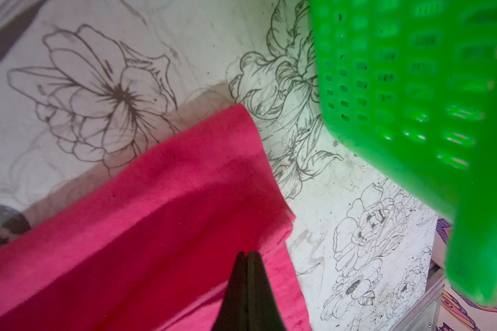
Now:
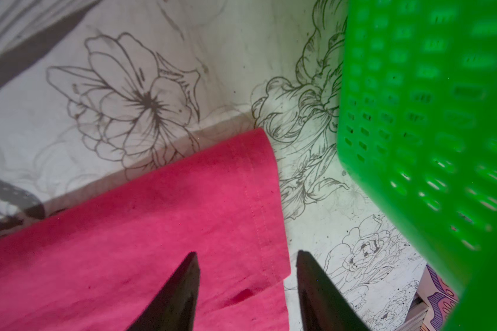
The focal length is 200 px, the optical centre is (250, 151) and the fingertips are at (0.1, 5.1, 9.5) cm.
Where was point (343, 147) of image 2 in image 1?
[328, 113]
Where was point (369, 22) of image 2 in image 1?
out of view
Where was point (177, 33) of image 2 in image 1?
[138, 19]
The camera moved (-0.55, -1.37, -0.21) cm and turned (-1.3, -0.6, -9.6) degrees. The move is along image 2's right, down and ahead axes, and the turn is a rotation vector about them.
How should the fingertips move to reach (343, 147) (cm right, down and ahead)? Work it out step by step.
Same point in image 1: (328, 113)
Lens distortion: small, but non-square pixels can throw off triangulation
Depth by eye ~ 12.4 cm
Right of the camera = (x - centre x) * depth / focal length = (343 - 250) * 12.4 / 200 = 5.8 cm
Down from the camera = (y - centre y) * depth / focal length = (147 - 151) * 12.4 / 200 = -0.2 cm
Offset = (right, down, depth) - fingertips = (5.8, -0.2, 12.4) - (0.1, 5.1, 9.5) = (5.7, -5.3, 2.9) cm
Is that point where the fingertips would close? no
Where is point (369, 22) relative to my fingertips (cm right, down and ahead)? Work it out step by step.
Same point in image 1: out of view, so can't triangulate
Depth by eye ~ 8.7 cm
Right of the camera ~ 5.2 cm
Down from the camera ~ -5.2 cm
Offset = (right, down, depth) - fingertips = (5.2, -5.2, 8.7) - (0.1, 5.1, 9.5) = (5.1, -10.3, -0.8) cm
Is that point where the fingertips would close? no
